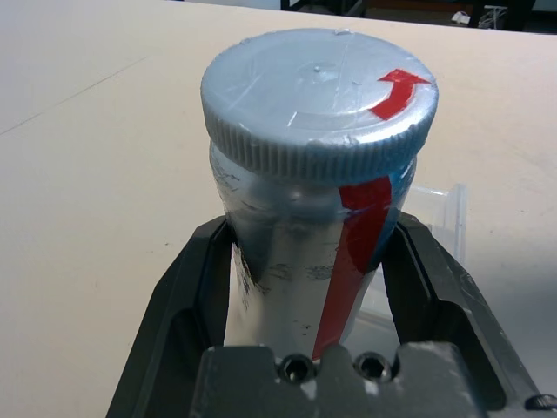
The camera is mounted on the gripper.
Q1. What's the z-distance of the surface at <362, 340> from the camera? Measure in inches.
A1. Depth: 7.9 in.

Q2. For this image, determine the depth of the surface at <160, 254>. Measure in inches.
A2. 10.1 in from the camera.

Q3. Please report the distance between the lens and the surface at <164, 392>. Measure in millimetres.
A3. That's 67 mm.

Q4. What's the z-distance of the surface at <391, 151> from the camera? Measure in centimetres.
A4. About 6.8 cm from the camera.

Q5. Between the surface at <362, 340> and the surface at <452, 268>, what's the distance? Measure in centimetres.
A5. ~13.1 cm

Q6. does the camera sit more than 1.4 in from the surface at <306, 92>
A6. yes

